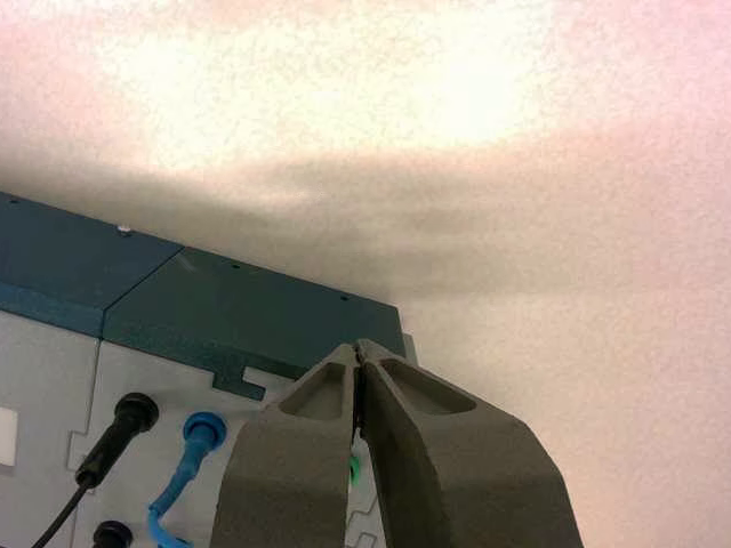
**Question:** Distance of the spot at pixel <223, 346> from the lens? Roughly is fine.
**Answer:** About 15 centimetres

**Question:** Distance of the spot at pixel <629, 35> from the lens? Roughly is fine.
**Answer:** About 20 centimetres

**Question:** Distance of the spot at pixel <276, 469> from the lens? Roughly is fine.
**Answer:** About 7 centimetres

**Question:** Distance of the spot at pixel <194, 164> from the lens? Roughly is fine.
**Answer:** About 21 centimetres

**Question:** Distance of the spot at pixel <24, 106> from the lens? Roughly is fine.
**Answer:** About 20 centimetres

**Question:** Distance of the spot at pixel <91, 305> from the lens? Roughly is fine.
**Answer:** About 14 centimetres

